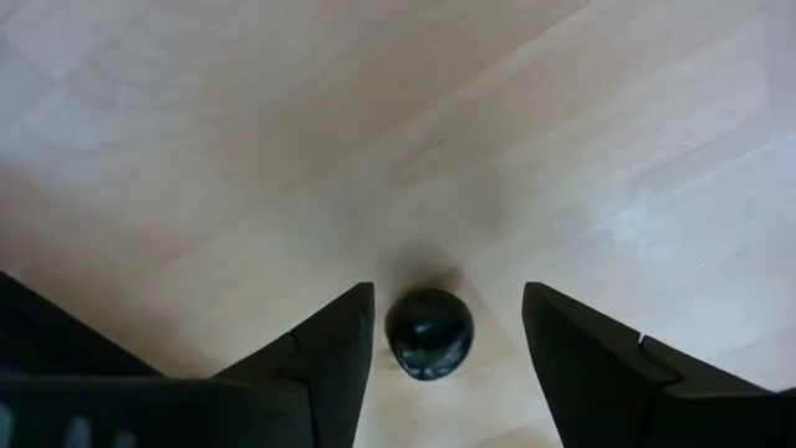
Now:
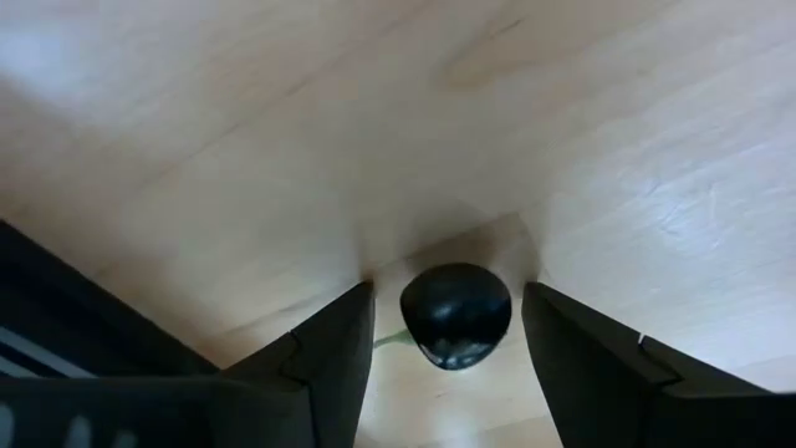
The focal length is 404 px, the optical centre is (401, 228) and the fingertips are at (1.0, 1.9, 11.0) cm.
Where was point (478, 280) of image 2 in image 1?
[448, 303]
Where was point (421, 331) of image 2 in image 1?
[401, 346]
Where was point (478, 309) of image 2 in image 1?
[447, 327]
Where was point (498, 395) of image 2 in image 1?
[472, 408]
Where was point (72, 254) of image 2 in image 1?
[96, 321]
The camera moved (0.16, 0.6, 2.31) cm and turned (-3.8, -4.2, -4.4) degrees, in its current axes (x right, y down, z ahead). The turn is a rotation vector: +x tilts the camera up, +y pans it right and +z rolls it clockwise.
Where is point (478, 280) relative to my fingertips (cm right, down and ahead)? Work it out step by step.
In image 1: (448, 303)
Lens distortion: small
Without the rotation = (448, 303) rotated by (3.8, 4.2, 4.4) degrees = (473, 281)
Parallax in x = 473 - 478 = -5 px, too small to triangulate
Depth ≈ 10.0 cm
Right of the camera = (x - centre x) * depth / focal length = (478 - 401) * 10.0 / 404 = 1.9 cm
Down from the camera = (y - centre y) * depth / focal length = (280 - 228) * 10.0 / 404 = 1.3 cm
From the fingertips = (right, down, depth) - fingertips = (1.9, 1.3, 10.0) - (1.0, 1.9, 11.0) = (0.9, -0.6, -1.0) cm
Would the fingertips close on that exact spot? yes
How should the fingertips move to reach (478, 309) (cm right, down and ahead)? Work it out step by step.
In image 1: (447, 327)
Lens distortion: small
Without the rotation = (447, 327) rotated by (3.8, 4.2, 4.4) degrees = (470, 304)
Parallax in x = 470 - 478 = -8 px, too small to triangulate
Depth ≈ 9.7 cm
Right of the camera = (x - centre x) * depth / focal length = (478 - 401) * 9.7 / 404 = 1.8 cm
Down from the camera = (y - centre y) * depth / focal length = (309 - 228) * 9.7 / 404 = 1.9 cm
From the fingertips = (right, down, depth) - fingertips = (1.8, 1.9, 9.7) - (1.0, 1.9, 11.0) = (0.8, 0.0, -1.3) cm
Would the fingertips close on that exact spot? yes
